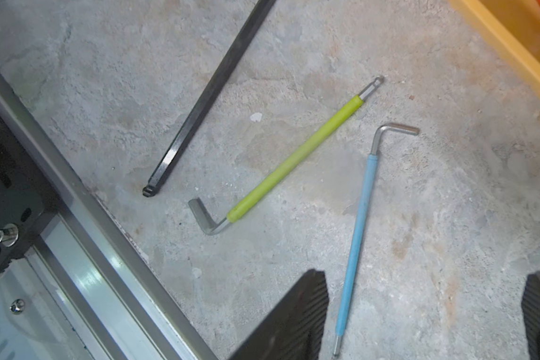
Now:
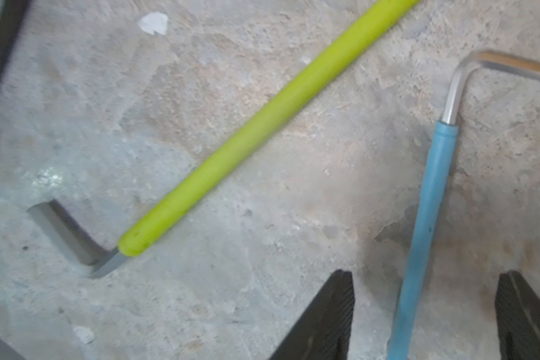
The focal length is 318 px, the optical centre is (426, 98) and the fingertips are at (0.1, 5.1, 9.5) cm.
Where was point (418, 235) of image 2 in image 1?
[361, 209]
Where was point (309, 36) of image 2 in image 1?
[318, 120]
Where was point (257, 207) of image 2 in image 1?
[289, 199]
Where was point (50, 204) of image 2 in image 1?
[196, 200]
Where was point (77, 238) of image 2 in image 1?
[205, 217]
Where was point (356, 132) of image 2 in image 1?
[335, 161]
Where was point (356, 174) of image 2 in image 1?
[335, 181]
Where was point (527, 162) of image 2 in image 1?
[410, 172]
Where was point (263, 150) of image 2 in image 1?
[294, 170]
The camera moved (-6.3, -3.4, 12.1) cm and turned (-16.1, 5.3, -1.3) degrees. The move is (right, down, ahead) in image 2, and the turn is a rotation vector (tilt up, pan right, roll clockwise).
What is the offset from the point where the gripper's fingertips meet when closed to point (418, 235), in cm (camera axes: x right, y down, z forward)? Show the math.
In image 1: (361, 209)
Lens distortion: small
Without the rotation = (361, 209) rotated by (16.1, -5.3, 1.3) degrees = (333, 115)
Disparity in y = 115 - 235 = -120 px
Pixels from centre = 115 - 98 = 17 px
Depth = (focal length * move down - pixels from centre * move ahead) / disparity = (318 * (-3.4) - 17 * 12.1) / (-120) = (-1081.2 - 205.7) / (-120) = -1286.9 / (-120) = 10.7 cm
Right of the camera: about -0.3 cm
Down from the camera: about 4.3 cm
Offset = (right, down, depth) - fingertips = (-0.3, 4.3, 10.7) - (0.1, 5.1, 9.5) = (-0.4, -0.8, 1.2) cm
Would the fingertips close on that exact spot? maybe
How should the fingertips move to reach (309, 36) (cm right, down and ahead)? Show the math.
In image 1: (318, 120)
Lens distortion: small
Without the rotation = (318, 120) rotated by (16.1, -5.3, 1.3) degrees = (282, 26)
Disparity in x = 282 - 309 = -27 px
Pixels from centre = 282 - 426 = -144 px
Depth = (focal length * move right - pixels from centre * move ahead) / disparity = (318 * (-6.3) - (-144) * 12.1) / (-27) = (-2003.4 - (-1742.4)) / (-27) = -261 / (-27) = 9.7 cm
Right of the camera = (x - centre x) * depth / focal length = (309 - 426) * 9.7 / 318 = -3.6 cm
Down from the camera = (y - centre y) * depth / focal length = (36 - 98) * 9.7 / 318 = -1.9 cm
Offset = (right, down, depth) - fingertips = (-3.6, -1.9, 9.7) - (0.1, 5.1, 9.5) = (-3.7, -7.0, 0.2) cm
Would the fingertips close on that exact spot? no
